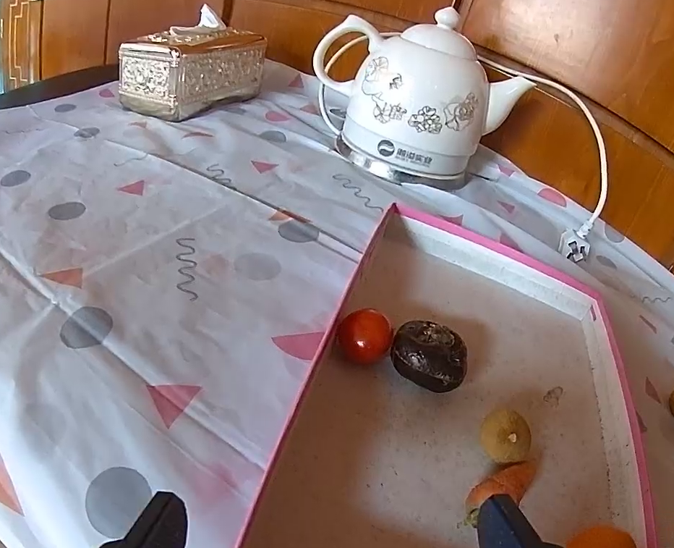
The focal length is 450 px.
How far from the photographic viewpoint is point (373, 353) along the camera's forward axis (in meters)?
0.221

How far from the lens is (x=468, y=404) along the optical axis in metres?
0.227

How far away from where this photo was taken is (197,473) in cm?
16.4

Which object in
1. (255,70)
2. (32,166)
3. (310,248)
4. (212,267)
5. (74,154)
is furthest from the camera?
(255,70)

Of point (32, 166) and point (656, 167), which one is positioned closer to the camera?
point (32, 166)

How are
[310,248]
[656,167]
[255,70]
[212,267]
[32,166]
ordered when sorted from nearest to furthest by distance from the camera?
1. [212,267]
2. [310,248]
3. [32,166]
4. [656,167]
5. [255,70]

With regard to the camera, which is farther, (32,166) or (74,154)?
(74,154)

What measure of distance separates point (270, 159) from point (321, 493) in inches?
13.39

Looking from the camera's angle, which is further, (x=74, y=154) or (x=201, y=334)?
(x=74, y=154)

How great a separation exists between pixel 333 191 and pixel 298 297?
6.24 inches

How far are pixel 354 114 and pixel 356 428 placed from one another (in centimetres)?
35.5

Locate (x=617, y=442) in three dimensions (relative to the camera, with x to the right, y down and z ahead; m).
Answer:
(0.171, 0.091, 0.215)

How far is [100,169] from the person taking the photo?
0.365 meters

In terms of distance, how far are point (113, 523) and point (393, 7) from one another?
2.105ft

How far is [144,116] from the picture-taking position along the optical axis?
1.603 feet

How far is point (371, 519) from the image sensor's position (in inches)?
6.38

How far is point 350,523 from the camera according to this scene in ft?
0.521

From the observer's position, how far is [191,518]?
0.484ft

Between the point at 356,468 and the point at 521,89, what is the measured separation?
1.412 feet

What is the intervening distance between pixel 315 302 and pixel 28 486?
0.630 ft

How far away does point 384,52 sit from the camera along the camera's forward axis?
16.55 inches

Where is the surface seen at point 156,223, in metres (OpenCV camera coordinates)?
(-0.131, -0.042, 0.308)

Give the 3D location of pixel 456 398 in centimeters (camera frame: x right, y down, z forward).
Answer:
(6.5, 6.6, 22.8)
